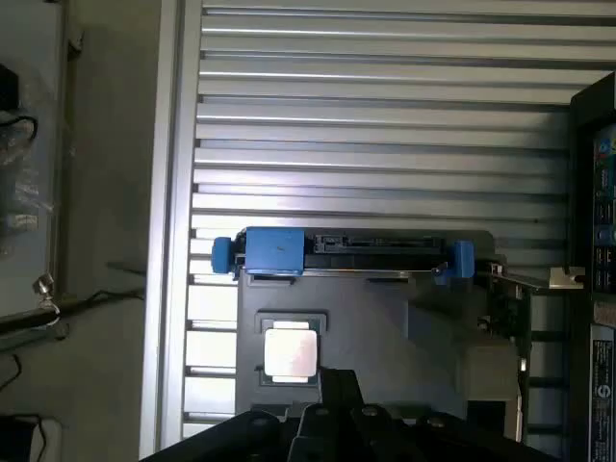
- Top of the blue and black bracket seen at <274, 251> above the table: 17 cm
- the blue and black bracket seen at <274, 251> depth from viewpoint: 17 cm
